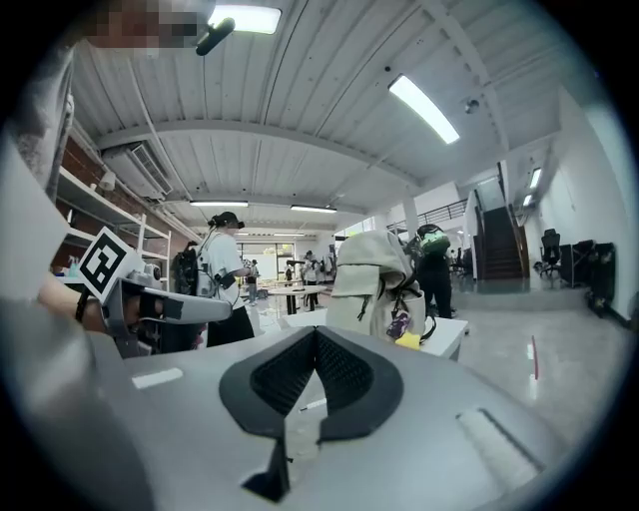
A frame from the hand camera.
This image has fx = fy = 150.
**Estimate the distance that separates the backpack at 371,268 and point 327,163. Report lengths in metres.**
2.55 meters.

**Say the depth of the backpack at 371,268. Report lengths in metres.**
0.45 meters.

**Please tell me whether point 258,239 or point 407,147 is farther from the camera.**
Point 258,239.

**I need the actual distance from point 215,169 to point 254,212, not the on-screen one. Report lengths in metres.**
1.85 meters.

